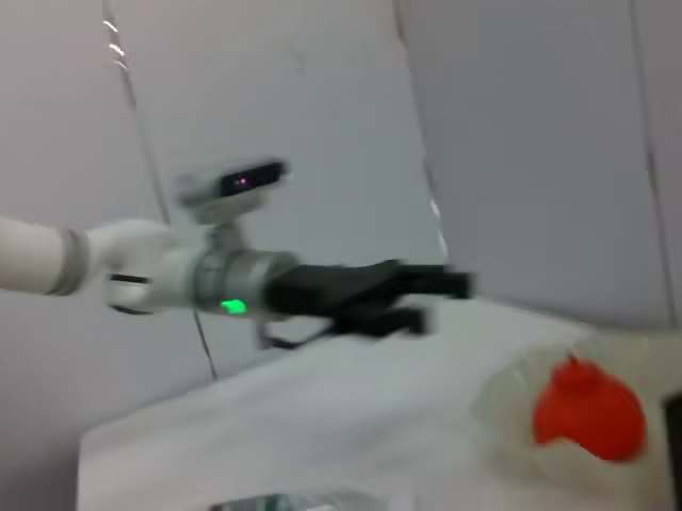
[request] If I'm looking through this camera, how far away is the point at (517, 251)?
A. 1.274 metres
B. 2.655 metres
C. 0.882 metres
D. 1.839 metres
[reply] C. 0.882 metres
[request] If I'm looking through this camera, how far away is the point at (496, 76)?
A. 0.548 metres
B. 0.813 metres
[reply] B. 0.813 metres
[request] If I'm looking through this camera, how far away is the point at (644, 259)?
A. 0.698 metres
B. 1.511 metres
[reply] A. 0.698 metres
